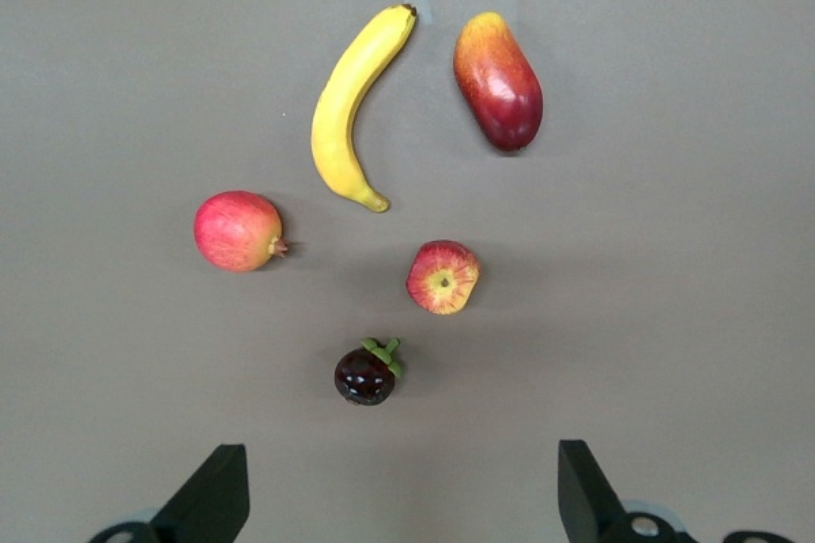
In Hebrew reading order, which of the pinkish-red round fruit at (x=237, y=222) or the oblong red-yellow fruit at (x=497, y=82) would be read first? The oblong red-yellow fruit.
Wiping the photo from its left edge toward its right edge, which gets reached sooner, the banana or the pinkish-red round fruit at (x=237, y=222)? The pinkish-red round fruit.
